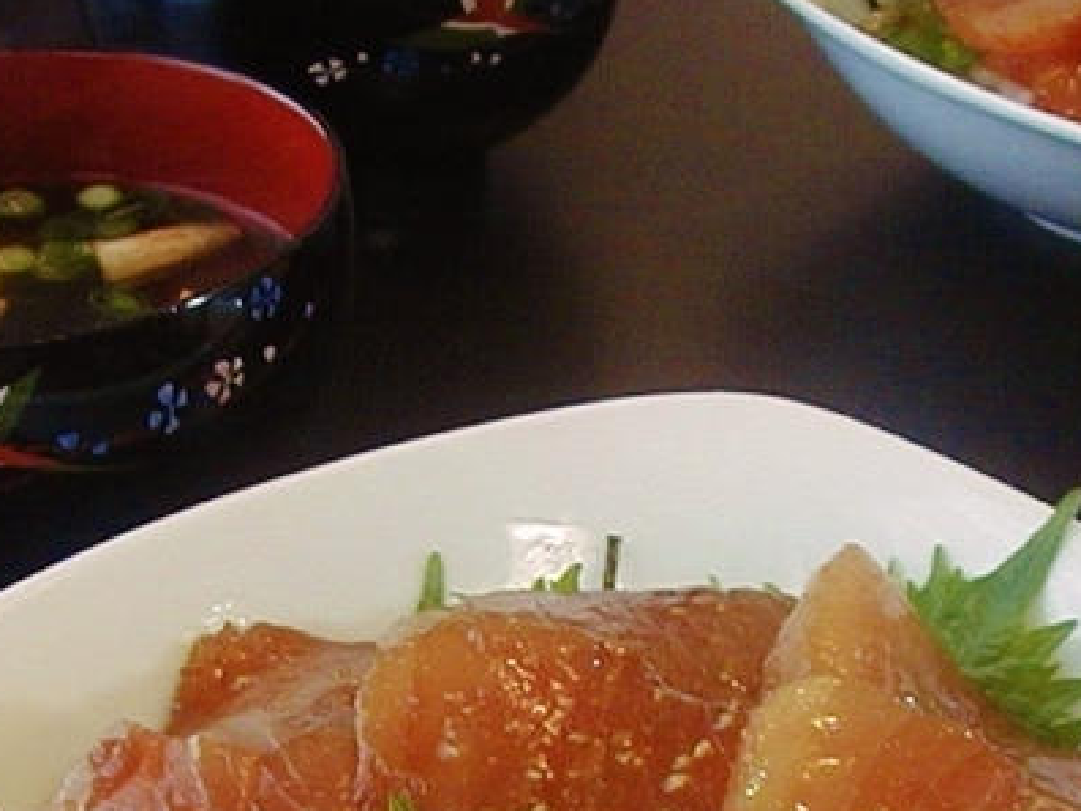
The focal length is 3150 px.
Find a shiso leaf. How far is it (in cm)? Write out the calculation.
Pixel: (1011, 632)
Endpoints: (940, 545), (1063, 749)
Size in pixels = √((1063 - 940)² + (749 - 545)²) = 238 px
Real size ≈ 3.0 cm
Distance from the camera = focal length × real size / size in pixels = 3150 × 3.0 / 238 = 39.7 cm
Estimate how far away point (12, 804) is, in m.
0.380
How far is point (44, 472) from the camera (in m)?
0.418
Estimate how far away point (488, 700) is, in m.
0.368
